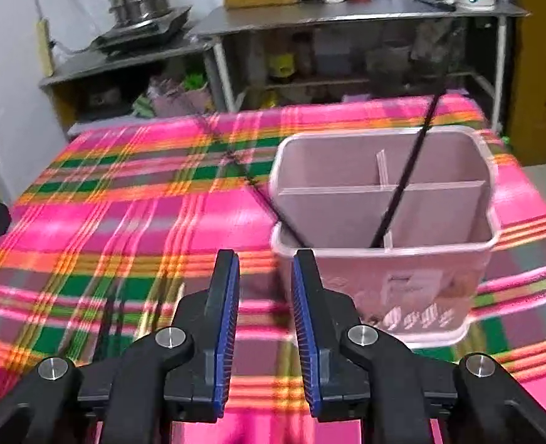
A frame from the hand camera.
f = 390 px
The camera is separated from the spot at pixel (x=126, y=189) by 52.9 centimeters.
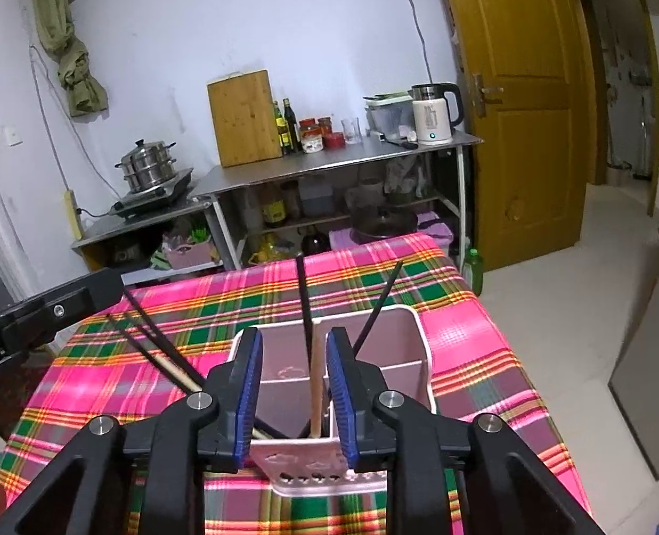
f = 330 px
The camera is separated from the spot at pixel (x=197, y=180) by 151.5 centimeters.
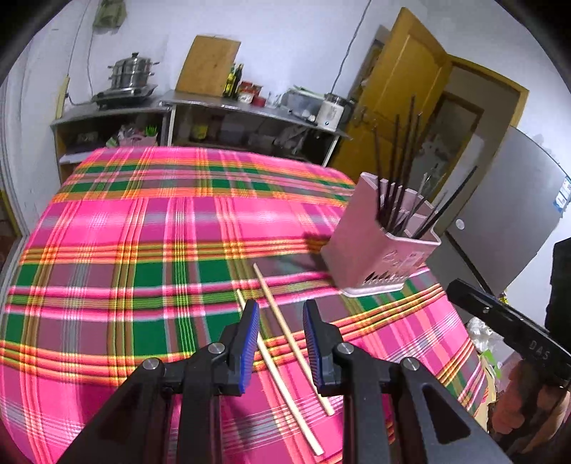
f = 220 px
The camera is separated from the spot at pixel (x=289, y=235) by 34.3 centimeters.
